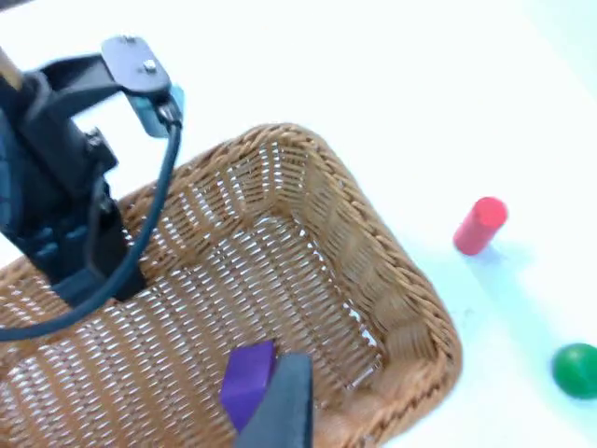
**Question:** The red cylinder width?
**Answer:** 2.7 centimeters

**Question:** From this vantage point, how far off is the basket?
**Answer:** 36.2 centimeters

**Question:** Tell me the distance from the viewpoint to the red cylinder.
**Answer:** 46.7 centimeters

